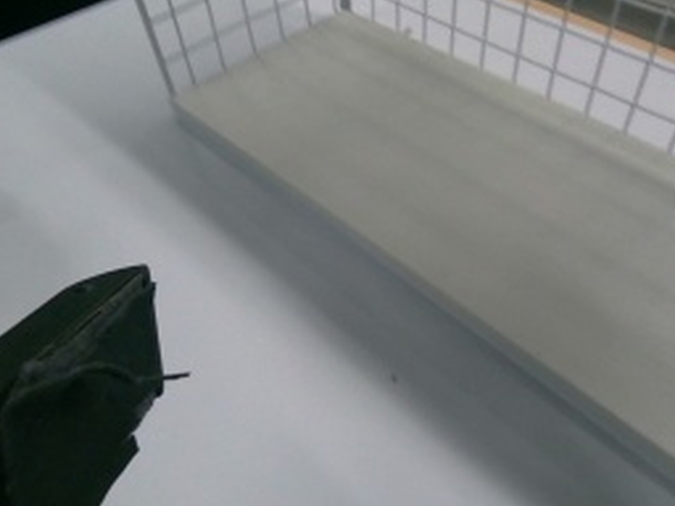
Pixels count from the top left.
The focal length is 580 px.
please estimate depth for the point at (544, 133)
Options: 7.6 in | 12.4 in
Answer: 12.4 in
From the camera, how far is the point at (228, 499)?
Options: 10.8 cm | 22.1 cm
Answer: 22.1 cm
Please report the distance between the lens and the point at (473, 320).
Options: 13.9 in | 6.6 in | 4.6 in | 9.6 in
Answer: 9.6 in
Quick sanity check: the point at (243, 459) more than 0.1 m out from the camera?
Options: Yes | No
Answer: Yes
